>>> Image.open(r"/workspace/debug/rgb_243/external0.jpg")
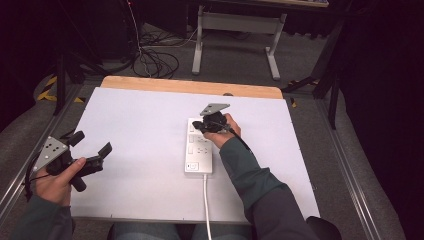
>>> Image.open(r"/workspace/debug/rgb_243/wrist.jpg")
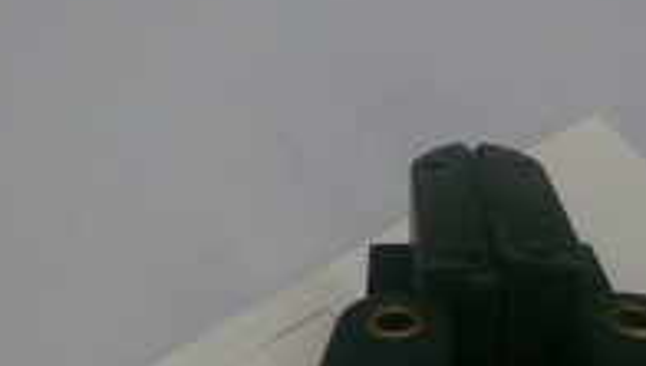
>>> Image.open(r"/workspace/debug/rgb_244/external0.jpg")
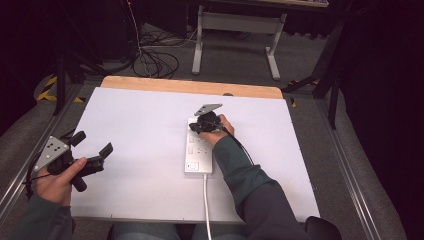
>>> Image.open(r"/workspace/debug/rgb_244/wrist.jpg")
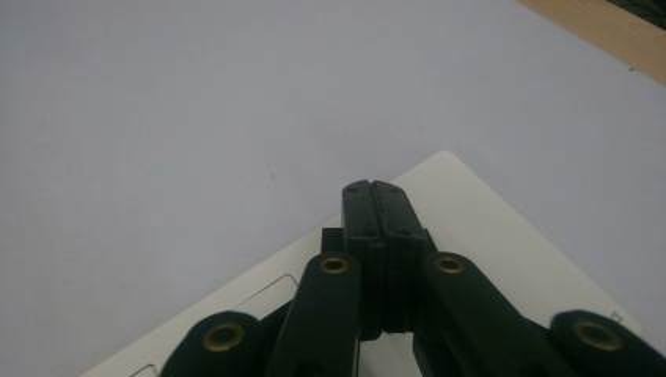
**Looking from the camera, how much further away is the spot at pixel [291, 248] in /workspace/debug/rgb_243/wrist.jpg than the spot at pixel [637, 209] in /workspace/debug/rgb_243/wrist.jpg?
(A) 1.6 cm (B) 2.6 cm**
B

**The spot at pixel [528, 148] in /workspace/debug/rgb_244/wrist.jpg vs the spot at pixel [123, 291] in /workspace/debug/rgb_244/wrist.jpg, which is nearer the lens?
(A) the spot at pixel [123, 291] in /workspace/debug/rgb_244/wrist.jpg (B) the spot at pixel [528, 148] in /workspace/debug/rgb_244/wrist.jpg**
A

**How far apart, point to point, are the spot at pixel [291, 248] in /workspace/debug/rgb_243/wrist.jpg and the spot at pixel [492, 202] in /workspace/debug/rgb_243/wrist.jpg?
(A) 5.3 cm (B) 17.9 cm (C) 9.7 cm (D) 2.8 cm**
C

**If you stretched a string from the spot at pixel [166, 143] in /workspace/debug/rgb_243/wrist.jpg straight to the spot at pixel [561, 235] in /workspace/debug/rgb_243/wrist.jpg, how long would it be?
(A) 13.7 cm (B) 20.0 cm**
A

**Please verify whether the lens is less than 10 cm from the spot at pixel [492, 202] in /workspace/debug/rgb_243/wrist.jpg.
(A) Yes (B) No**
A

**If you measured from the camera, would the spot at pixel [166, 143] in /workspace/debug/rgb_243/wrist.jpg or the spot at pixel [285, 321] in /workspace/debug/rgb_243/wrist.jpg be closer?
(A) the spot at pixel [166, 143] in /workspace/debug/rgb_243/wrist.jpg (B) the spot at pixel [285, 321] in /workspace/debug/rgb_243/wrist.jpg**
B

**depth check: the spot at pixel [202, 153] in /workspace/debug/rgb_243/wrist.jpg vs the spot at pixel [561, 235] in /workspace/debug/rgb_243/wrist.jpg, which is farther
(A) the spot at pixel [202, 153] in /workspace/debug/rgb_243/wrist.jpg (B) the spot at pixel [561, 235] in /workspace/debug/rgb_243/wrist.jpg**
A

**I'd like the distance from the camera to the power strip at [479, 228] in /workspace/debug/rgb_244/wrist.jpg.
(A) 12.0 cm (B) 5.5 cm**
A

